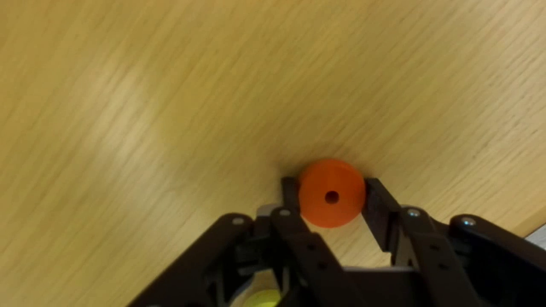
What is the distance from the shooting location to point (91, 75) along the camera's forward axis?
150 mm

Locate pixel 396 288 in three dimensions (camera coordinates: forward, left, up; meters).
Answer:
(0.088, -0.034, -0.038)

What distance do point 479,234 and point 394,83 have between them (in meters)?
0.08

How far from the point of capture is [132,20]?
5.60 inches

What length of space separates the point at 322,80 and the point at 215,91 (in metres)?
0.05

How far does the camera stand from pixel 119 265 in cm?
18.6

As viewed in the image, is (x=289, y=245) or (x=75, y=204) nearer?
(x=289, y=245)

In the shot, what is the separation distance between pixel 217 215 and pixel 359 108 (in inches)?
3.80

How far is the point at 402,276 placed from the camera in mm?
93

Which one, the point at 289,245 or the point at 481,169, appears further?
the point at 481,169

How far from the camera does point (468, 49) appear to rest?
5.91 inches

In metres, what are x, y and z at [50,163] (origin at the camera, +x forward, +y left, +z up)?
(0.164, 0.117, -0.004)

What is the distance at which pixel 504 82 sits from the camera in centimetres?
15.6

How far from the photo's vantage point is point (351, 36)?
14.7cm

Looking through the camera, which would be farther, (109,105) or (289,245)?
(109,105)

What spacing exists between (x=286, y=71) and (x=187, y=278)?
0.10 meters

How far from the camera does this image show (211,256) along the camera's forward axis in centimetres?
9.8

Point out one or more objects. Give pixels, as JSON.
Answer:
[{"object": "yellow circle", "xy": [263, 298]}]
